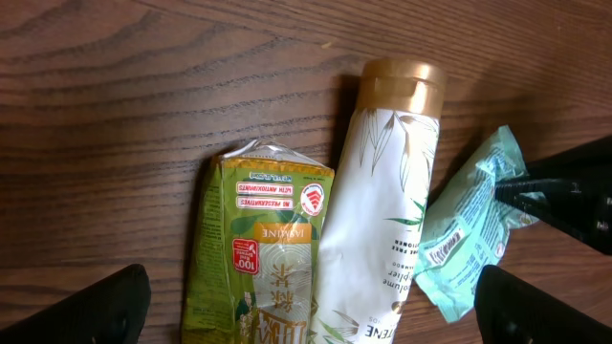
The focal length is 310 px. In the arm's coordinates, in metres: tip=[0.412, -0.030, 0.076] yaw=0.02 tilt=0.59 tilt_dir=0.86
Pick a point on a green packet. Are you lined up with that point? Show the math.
Green packet: pixel (269, 184)
Where the gripper would land: (267, 250)
Gap right in the picture ≈ 0.001 m
Gap up in the picture ≈ 0.028 m
Picture right, in the arm's axes = (cos(yaw), sin(yaw)) = (cos(0.02), sin(0.02)) = (1.000, 0.020)
Picture up, in the arm's axes = (-sin(yaw), cos(yaw)) = (-0.020, 1.000)
Move = gap right × picture right + gap up × picture up = 0.001 × (1.000, 0.020) + 0.028 × (-0.020, 1.000) = (0.000, 0.028) m
New position = tip + move = (0.412, -0.030) + (0.000, 0.028) = (0.412, -0.002) m
Distance to move = √(0.000² + 0.028²) = 0.028 m
Lined up (within 0.02 m)? 0.028 ≥ 0.02, so no
